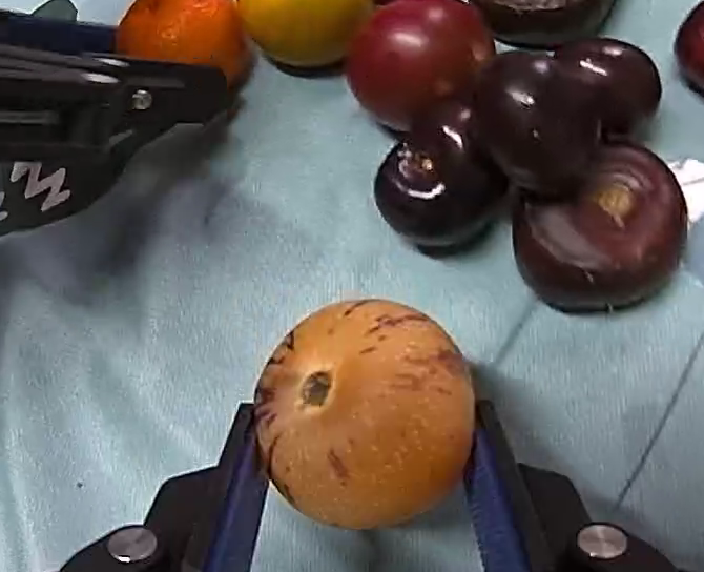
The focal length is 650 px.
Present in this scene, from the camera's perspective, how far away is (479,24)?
0.159 meters

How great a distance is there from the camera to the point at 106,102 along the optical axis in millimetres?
134

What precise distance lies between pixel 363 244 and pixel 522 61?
6.7 cm

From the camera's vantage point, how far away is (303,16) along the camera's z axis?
17.7 cm

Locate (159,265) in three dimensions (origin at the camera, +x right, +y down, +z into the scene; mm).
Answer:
(-58, -6, 189)

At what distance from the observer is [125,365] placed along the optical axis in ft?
0.586

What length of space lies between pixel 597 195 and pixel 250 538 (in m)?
0.102

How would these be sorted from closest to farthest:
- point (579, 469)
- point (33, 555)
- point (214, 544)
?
point (214, 544)
point (579, 469)
point (33, 555)

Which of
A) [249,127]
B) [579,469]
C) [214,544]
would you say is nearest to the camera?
[214,544]

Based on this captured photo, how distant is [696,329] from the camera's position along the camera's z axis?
137 millimetres

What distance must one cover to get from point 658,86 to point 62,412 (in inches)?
7.39

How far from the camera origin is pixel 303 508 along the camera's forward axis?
0.108 m

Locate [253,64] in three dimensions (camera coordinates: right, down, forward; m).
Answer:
(-0.034, -0.074, 0.208)

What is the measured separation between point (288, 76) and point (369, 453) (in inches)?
5.50

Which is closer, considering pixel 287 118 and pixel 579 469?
pixel 579 469

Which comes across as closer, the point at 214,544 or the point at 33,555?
the point at 214,544

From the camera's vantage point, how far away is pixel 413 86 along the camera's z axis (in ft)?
0.506

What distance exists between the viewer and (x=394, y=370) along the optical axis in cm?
10.5

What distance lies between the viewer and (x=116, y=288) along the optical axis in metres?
0.191

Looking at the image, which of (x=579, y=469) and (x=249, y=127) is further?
(x=249, y=127)

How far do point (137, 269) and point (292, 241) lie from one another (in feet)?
0.169

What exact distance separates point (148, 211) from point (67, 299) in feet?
0.129

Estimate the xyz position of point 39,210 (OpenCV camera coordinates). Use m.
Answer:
(-0.116, -0.027, 0.218)
